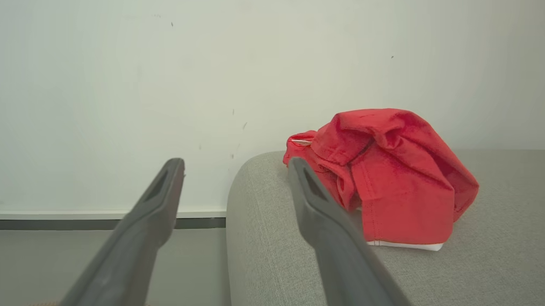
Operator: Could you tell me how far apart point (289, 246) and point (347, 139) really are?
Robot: Approx. 16.2 cm.
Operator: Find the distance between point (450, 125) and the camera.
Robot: Approx. 82.0 cm.
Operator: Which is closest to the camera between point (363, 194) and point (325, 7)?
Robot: Point (363, 194).
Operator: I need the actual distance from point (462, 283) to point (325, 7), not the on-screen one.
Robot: Approx. 60.1 cm.
